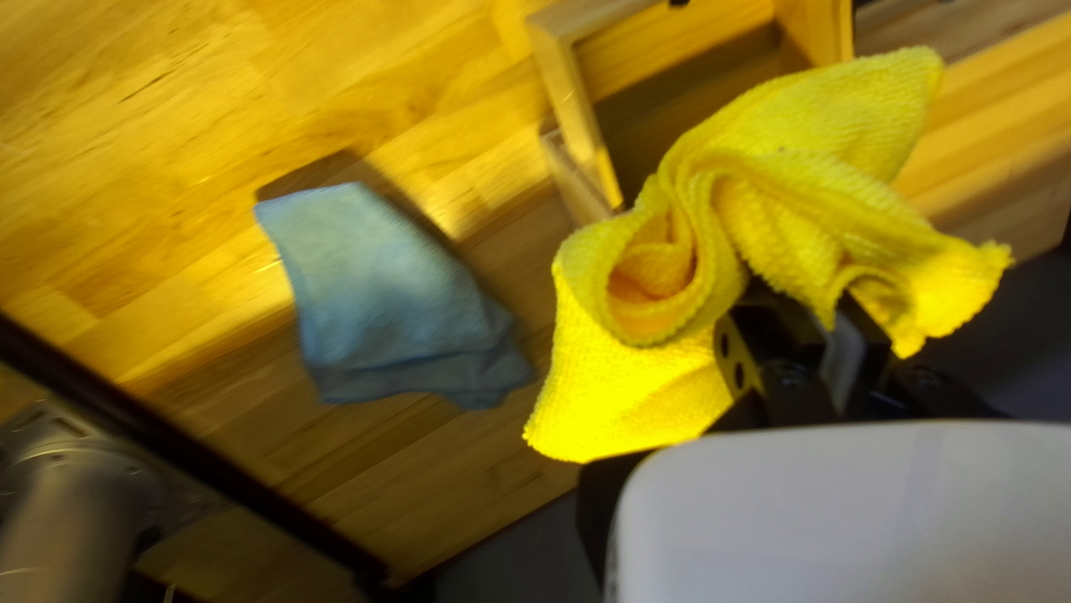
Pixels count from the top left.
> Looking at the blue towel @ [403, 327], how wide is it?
I'd put it at 14.0 cm.
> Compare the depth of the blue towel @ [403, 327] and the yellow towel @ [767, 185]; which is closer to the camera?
The yellow towel is the nearer one.
